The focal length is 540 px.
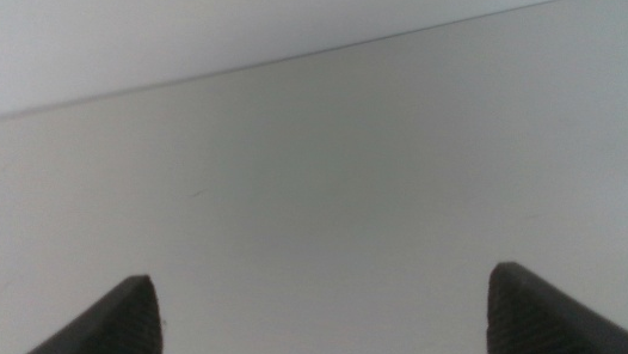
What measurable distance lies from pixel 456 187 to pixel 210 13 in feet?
0.86

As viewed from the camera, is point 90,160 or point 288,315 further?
point 90,160

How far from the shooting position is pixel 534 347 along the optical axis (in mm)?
98

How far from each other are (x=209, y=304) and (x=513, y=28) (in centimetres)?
43.6

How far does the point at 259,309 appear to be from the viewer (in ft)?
1.35

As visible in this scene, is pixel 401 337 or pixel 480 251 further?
pixel 480 251

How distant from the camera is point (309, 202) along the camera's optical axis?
46.6 centimetres

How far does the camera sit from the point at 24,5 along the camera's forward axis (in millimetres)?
411

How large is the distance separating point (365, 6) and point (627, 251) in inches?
12.23

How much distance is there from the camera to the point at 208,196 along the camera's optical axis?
464 millimetres

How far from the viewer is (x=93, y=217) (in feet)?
1.45

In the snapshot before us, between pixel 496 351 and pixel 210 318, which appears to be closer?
pixel 496 351

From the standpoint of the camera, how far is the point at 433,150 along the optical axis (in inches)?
19.96

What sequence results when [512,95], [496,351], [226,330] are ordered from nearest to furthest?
1. [496,351]
2. [226,330]
3. [512,95]

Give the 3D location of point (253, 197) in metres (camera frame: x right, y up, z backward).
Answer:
(-0.052, -0.018, -0.466)

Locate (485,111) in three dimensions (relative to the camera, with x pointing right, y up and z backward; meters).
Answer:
(0.169, 0.064, -0.536)

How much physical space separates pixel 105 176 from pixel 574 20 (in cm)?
51.8

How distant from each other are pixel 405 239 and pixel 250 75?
0.23 m

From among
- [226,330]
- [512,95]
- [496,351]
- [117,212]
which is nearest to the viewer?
[496,351]

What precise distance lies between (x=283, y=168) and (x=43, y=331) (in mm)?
227

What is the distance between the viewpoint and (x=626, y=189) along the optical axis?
49.2 cm

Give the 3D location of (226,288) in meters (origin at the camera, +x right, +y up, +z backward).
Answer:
(-0.068, -0.087, -0.420)

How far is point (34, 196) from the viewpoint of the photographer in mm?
450
